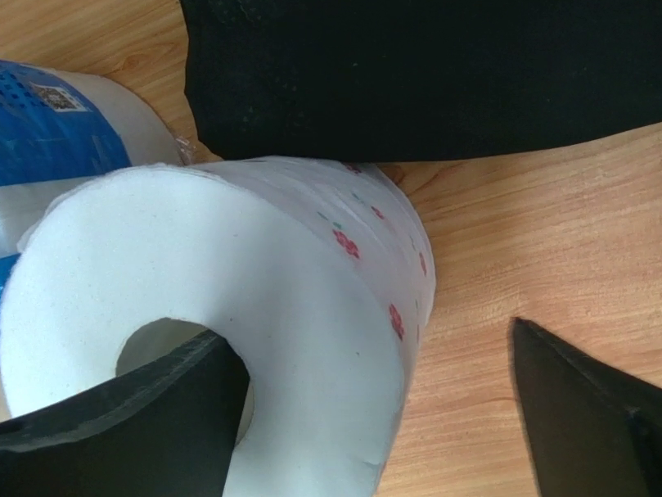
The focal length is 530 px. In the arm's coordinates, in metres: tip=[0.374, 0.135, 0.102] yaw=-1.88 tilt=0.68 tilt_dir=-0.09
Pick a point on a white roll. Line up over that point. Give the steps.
White roll: at (268, 249)
Spot straight below the gripper: (381, 329)
Offset right in the picture ≈ -0.019 m
Offset up in the picture ≈ 0.029 m
Picture right, in the arm's axes = (cos(yaw), sin(yaw)) = (cos(-1.88), sin(-1.88)) = (-0.304, -0.953)
Picture up, in the arm's axes = (-sin(yaw), cos(yaw)) = (0.953, -0.304)
Move = offset right * picture right + offset up * picture up = -0.019 * (-0.304, -0.953) + 0.029 * (0.953, -0.304) = (0.033, 0.009) m
Goal = tip + move = (0.374, 0.135) + (0.033, 0.009) = (0.407, 0.144) m
Distance to move = sqrt(0.033^2 + 0.009^2) = 0.034 m
Lined up before the move (within 0.02 m)? 0.034 >= 0.02, so no
